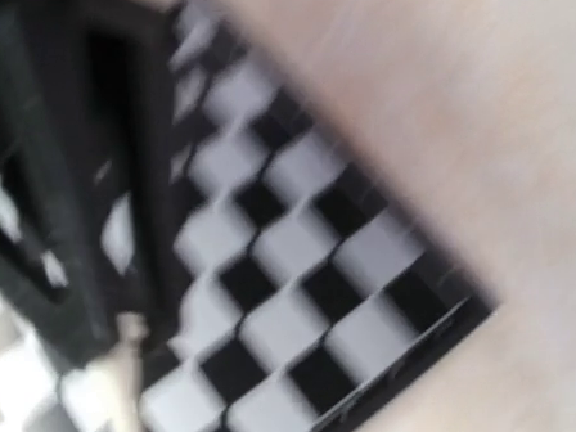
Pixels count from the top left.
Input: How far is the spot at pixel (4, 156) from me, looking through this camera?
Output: The depth of the spot at pixel (4, 156) is 6.3 inches.
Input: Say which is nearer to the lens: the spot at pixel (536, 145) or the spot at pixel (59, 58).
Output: Between the spot at pixel (59, 58) and the spot at pixel (536, 145), the nearer to the camera turns out to be the spot at pixel (59, 58).
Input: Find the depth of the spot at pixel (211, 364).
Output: The distance from the camera to the spot at pixel (211, 364) is 13.2 inches.
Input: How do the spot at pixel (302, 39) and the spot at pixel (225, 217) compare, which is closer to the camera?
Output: Between the spot at pixel (225, 217) and the spot at pixel (302, 39), the nearer to the camera turns out to be the spot at pixel (225, 217).
